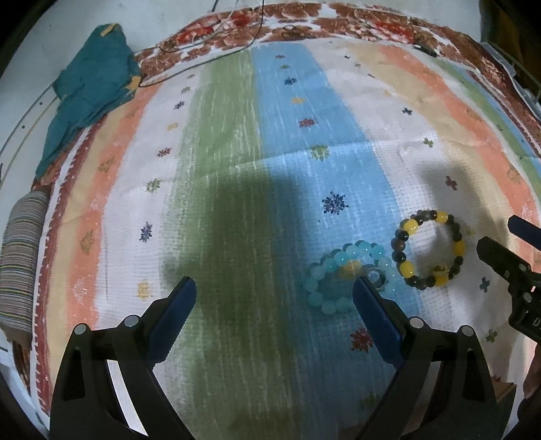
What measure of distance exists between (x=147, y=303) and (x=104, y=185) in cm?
20.9

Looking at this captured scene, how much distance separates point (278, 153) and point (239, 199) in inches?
2.56

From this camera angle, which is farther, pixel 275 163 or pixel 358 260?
pixel 275 163

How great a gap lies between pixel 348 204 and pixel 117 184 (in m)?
0.293

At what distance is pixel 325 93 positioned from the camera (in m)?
0.248

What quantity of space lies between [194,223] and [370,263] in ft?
0.521

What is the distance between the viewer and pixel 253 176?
202 millimetres

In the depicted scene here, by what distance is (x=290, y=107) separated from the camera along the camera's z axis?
242 mm

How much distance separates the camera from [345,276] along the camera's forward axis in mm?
151

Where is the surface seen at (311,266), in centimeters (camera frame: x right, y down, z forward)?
(2.9, 3.4, 15.9)

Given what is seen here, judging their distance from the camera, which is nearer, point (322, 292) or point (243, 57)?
point (322, 292)

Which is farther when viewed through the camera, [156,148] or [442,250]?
[156,148]

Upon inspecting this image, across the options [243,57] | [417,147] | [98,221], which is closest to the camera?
[417,147]

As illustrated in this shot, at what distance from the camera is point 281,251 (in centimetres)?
16.7

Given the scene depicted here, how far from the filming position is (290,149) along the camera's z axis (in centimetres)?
21.0

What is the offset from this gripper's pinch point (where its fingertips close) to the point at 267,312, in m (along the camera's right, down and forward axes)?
(-0.004, 0.032, 0.015)

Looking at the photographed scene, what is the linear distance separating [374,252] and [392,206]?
48 mm

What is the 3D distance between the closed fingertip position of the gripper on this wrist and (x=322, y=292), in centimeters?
4.4

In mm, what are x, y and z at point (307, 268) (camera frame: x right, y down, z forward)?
(26, 35, 159)

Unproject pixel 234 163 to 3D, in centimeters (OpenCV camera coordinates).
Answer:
(-4.3, -6.4, 21.2)

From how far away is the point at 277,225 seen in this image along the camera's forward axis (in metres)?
0.177

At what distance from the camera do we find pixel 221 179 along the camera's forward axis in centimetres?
20.5

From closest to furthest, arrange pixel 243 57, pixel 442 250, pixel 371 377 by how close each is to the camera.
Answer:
pixel 371 377, pixel 442 250, pixel 243 57

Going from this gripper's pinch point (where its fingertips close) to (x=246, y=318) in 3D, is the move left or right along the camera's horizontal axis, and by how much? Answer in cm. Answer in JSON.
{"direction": "left", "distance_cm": 2.1}

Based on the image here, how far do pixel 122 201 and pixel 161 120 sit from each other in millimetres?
155

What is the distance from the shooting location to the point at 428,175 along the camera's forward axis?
0.172 metres

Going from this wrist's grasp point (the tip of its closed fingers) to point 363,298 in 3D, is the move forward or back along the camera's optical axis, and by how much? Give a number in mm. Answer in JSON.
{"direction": "back", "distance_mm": 34}
